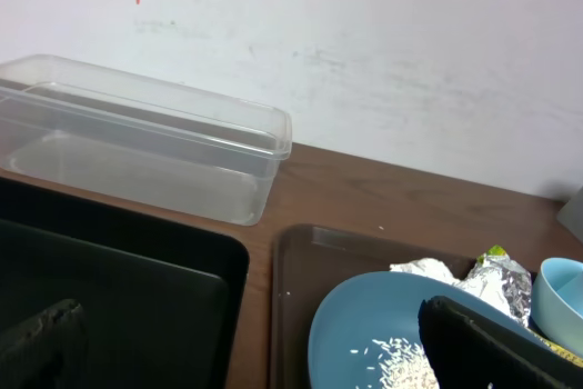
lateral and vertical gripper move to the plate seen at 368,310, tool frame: 0.098 metres to the right and 0.152 metres down
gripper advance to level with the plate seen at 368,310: 0.157 metres
